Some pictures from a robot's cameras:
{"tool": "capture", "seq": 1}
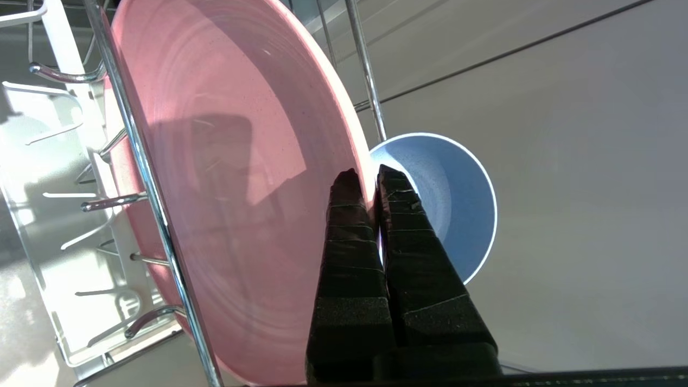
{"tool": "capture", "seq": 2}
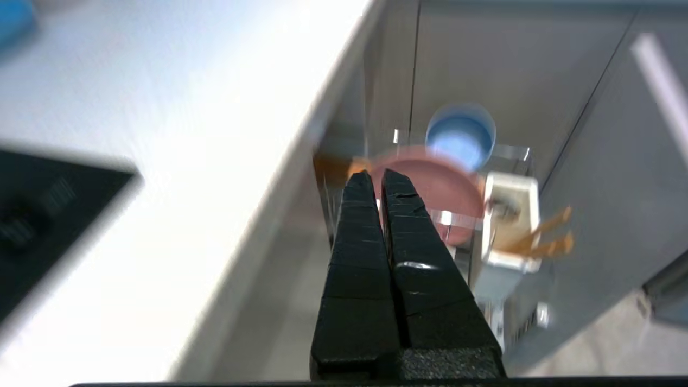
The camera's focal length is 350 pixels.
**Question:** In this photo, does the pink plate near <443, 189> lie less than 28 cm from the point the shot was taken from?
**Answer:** no

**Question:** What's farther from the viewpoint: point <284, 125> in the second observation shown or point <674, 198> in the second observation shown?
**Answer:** point <674, 198> in the second observation shown

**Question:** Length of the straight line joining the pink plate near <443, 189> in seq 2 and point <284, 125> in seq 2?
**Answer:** 34.9 cm

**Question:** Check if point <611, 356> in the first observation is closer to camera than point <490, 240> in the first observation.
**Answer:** no

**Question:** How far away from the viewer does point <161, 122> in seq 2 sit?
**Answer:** 29.7 cm

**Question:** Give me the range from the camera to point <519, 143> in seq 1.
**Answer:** 31.7 cm

